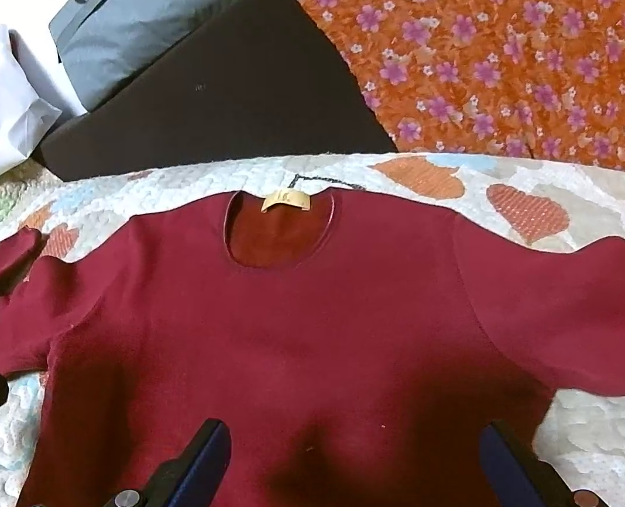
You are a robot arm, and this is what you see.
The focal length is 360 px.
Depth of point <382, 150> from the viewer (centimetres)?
Looks like 46.6 centimetres.
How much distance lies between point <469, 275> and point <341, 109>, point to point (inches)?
11.3 inches
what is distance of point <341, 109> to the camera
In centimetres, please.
Approximately 43.9 centimetres.
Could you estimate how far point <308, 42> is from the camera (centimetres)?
Somewhere near 38.9 centimetres.
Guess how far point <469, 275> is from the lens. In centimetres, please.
24.8 centimetres or so.
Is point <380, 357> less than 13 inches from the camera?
Yes.
